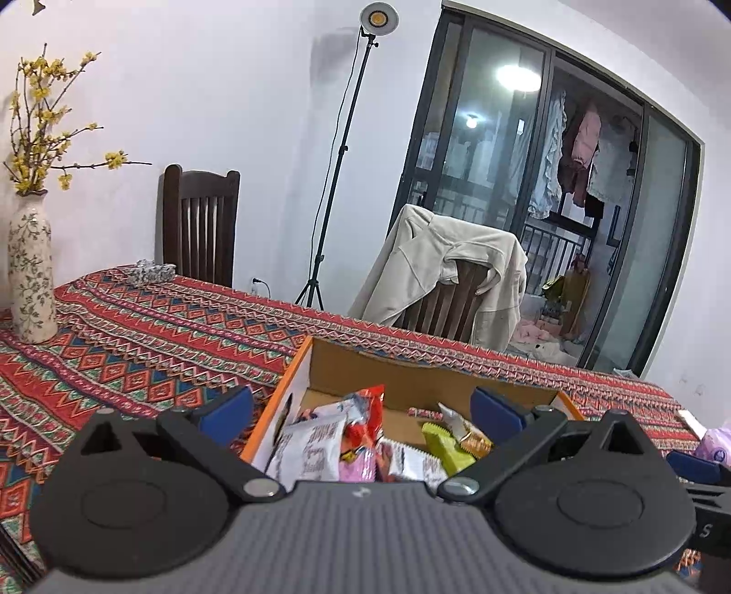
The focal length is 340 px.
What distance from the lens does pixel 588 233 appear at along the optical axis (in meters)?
3.408

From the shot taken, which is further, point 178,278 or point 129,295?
point 178,278

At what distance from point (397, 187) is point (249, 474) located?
1919 millimetres

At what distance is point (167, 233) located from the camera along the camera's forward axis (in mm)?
737

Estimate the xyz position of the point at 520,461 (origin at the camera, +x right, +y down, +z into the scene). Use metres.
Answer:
(0.037, 0.036, 0.067)

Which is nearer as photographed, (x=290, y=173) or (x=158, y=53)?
(x=158, y=53)

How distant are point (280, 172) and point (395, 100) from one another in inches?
29.93

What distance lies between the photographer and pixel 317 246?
1767 mm

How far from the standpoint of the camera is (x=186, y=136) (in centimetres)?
72.8

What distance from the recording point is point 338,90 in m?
1.590

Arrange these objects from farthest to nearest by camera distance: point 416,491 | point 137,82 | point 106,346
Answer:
point 137,82 > point 106,346 > point 416,491

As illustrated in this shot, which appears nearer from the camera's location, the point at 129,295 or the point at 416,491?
the point at 416,491

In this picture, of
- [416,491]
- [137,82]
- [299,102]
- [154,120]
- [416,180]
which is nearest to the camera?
[416,491]

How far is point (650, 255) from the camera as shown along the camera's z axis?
187.3 centimetres

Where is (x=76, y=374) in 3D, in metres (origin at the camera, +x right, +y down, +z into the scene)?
(-0.325, 0.079, 0.283)

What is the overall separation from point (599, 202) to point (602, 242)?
0.467 metres

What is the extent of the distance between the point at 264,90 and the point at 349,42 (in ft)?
2.680

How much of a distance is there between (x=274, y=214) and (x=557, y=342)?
293.3cm

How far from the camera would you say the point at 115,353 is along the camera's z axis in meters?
0.349

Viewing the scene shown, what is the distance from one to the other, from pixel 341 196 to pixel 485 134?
99.7 cm

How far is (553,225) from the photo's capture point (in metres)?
3.492

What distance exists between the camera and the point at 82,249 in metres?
0.486

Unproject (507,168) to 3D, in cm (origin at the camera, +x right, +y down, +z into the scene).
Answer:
(91.0, -85.2, 188.1)
